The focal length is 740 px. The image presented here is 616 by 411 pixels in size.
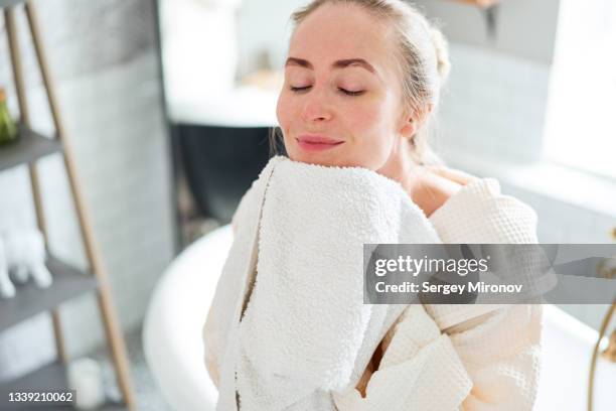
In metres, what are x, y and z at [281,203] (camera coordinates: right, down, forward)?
(-0.04, 0.00, 1.14)

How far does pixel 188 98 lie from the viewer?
2486 millimetres

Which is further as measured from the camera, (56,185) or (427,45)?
(56,185)

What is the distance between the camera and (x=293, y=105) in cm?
114

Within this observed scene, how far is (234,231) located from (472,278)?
494 mm

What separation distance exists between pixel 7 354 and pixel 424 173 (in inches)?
65.7

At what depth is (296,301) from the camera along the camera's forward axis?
3.59 feet

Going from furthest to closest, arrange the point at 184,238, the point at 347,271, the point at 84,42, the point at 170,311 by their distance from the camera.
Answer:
1. the point at 184,238
2. the point at 84,42
3. the point at 170,311
4. the point at 347,271

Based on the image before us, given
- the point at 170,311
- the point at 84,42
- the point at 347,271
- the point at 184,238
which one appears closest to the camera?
the point at 347,271

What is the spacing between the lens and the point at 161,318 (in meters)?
1.74

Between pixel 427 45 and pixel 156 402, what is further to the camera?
pixel 156 402

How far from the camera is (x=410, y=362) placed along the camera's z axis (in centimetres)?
114

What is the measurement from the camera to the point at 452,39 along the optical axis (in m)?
2.68

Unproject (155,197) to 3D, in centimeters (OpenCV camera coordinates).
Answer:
(-54, -3, 265)

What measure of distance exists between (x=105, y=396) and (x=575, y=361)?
4.65 feet

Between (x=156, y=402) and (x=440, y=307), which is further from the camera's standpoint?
(x=156, y=402)

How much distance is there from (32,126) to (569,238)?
1.69 m

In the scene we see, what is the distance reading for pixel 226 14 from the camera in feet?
7.84

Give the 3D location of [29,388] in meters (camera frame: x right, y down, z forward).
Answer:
(-0.87, 0.57, 2.31)

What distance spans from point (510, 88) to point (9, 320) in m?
1.74

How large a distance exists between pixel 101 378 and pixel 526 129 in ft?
5.33

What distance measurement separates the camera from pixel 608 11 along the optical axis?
7.77ft

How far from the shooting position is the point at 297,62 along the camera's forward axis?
114 centimetres
